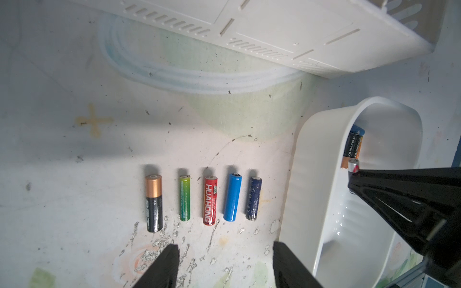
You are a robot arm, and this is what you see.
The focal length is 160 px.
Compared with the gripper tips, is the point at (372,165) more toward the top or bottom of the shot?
Top.
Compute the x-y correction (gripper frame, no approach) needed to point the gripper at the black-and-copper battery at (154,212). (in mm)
left by 64; down by 22
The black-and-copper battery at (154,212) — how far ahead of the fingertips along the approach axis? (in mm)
44
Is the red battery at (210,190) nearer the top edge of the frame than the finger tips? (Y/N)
Y.
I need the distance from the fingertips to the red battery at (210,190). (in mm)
70
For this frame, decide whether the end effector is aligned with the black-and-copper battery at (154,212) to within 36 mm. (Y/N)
N.
